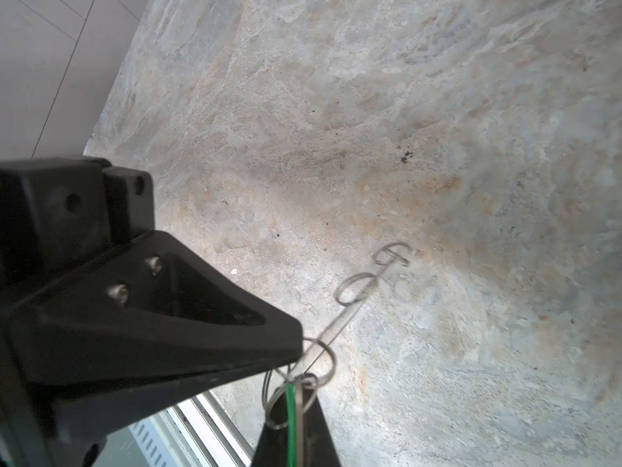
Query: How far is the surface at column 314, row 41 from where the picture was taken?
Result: Around 32.0 cm.
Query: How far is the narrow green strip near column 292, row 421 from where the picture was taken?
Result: Around 6.9 cm.
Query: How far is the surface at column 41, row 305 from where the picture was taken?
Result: Around 6.0 cm.
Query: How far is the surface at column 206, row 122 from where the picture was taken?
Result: Around 36.6 cm.
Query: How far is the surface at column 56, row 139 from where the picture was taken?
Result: Around 48.2 cm.
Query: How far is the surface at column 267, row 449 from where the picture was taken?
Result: Around 5.9 cm.
